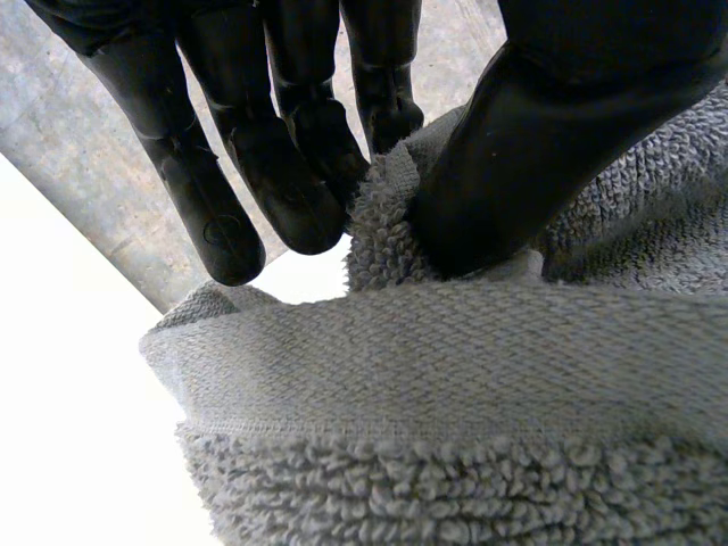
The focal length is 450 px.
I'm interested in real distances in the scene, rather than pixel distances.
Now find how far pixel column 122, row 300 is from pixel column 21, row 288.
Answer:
4.1 in
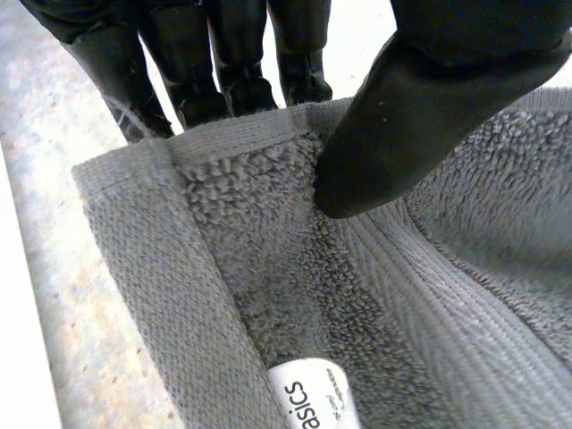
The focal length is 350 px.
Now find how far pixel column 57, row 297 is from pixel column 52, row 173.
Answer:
9.1 in
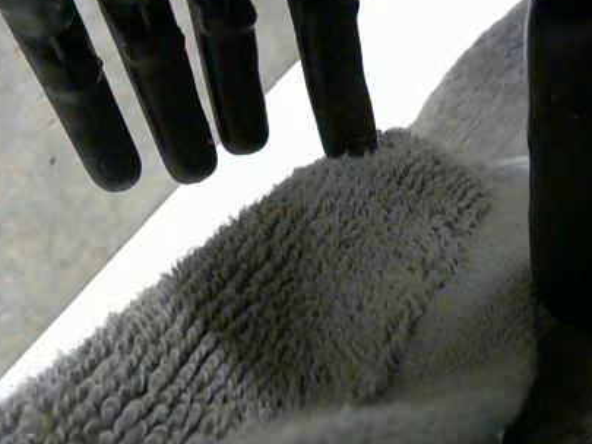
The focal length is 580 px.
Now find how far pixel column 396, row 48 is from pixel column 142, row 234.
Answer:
11.4 in
